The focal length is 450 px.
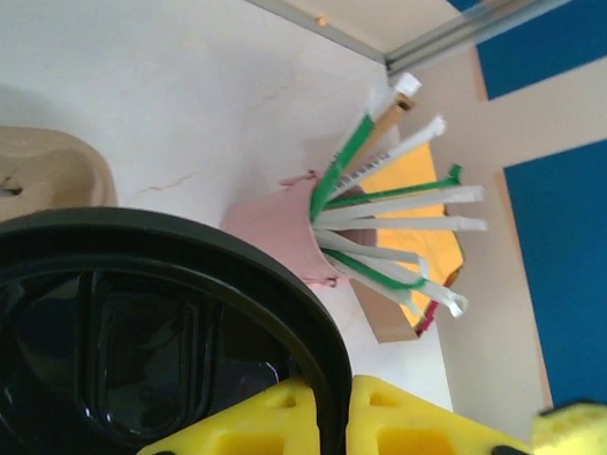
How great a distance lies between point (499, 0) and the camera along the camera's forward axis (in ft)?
2.216

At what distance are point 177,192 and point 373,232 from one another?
179mm

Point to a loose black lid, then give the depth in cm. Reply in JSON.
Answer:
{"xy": [130, 349], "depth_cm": 10.0}

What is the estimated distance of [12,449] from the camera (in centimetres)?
10.0

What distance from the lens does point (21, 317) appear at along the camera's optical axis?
0.093 m

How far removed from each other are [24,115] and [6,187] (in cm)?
6.2

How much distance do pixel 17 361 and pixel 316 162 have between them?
1.586ft

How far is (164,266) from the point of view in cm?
7.5

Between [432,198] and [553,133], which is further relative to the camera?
[553,133]

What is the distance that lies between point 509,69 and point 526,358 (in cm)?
45.3

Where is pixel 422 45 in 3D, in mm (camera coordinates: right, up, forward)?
(202, 310, 763)

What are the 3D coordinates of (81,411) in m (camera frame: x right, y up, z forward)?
(-0.050, -0.041, 0.103)

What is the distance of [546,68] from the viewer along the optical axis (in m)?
0.660

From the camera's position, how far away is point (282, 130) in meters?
0.528

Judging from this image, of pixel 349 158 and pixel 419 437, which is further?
pixel 349 158

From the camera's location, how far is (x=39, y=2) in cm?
35.2

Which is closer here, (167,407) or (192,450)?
(192,450)

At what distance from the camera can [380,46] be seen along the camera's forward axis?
776 millimetres
